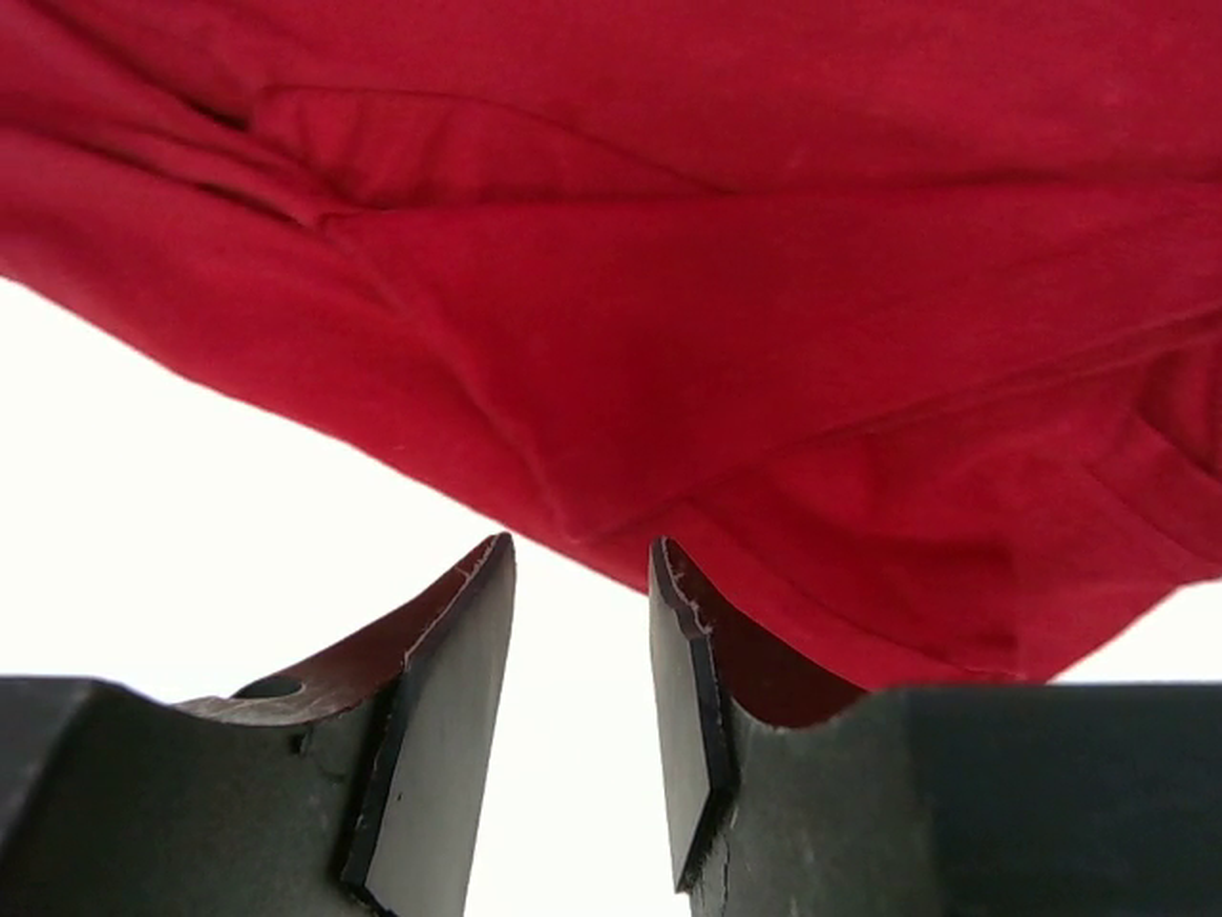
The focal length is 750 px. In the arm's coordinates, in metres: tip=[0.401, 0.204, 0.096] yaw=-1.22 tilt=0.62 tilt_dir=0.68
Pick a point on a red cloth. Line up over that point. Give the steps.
Red cloth: pixel (829, 295)
Where the gripper would land: (638, 464)
Gap right in the image ~ 0.048 m
Gap up in the image ~ 0.045 m
Image right, in the arm's axes = (cos(yaw), sin(yaw)) = (cos(-1.22), sin(-1.22)) = (0.344, -0.939)
Image up, in the arm's axes = (-sin(yaw), cos(yaw)) = (0.939, 0.344)
Move = gap right * image right + gap up * image up = 0.048 * (0.344, -0.939) + 0.045 * (0.939, 0.344) = (0.059, -0.030) m
New position = tip + move = (0.401, 0.204) + (0.059, -0.030) = (0.460, 0.174) m
Distance to move = sqrt(0.059**2 + (-0.030)**2) = 0.066 m
Lined up already (within 0.02 m)? 0.066 >= 0.02, so no
